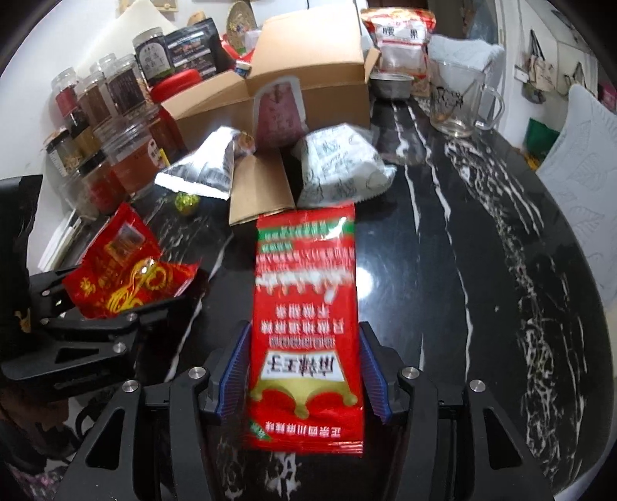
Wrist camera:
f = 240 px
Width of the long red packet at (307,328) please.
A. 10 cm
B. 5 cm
B
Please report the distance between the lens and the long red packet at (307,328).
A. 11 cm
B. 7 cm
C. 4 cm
A
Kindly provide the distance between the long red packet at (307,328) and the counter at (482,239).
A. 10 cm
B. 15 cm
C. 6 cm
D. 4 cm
B
